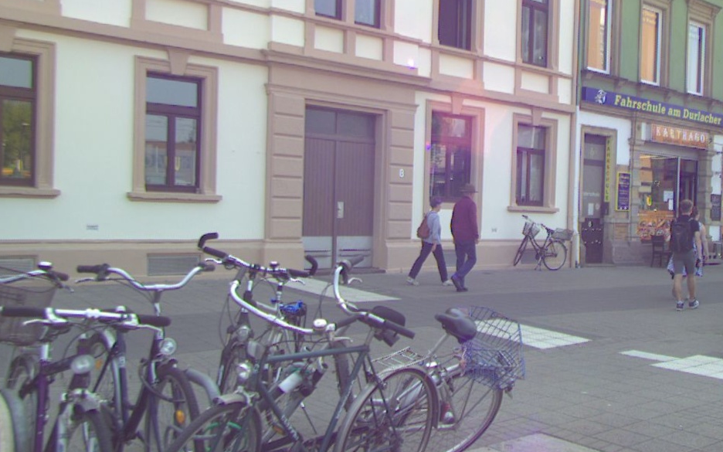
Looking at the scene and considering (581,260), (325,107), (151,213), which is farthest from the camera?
(581,260)

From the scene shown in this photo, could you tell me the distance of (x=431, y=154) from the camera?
641 inches

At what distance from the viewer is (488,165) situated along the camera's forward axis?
1724 cm

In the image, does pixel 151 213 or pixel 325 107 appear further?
pixel 325 107

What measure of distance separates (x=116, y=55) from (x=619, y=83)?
12.9 meters

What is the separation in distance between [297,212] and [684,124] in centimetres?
1309

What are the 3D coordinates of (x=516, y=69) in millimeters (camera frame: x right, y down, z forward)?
(3614, -3498, 17520)

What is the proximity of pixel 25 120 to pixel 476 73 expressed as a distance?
9.05 metres

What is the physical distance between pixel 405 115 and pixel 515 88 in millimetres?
3464

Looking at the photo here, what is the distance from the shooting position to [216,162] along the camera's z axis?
13.5m

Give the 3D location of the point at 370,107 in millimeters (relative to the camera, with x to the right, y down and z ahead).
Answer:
(216, -2262, 15244)

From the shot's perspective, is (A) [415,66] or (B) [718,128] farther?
(B) [718,128]

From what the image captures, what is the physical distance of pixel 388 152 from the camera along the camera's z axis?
609 inches

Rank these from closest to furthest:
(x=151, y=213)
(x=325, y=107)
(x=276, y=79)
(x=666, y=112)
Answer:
(x=151, y=213) < (x=276, y=79) < (x=325, y=107) < (x=666, y=112)

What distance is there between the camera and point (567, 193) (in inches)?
739

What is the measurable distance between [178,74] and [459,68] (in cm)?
631

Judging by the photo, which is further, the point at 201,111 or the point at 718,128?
the point at 718,128

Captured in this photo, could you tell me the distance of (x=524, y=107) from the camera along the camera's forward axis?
58.4 ft

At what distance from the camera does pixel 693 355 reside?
7.43 m

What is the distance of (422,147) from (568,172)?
4.71 metres

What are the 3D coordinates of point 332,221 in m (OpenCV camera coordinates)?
(-0.53, -0.09, 15.11)

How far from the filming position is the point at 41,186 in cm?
1190

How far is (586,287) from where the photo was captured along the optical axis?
45.5ft
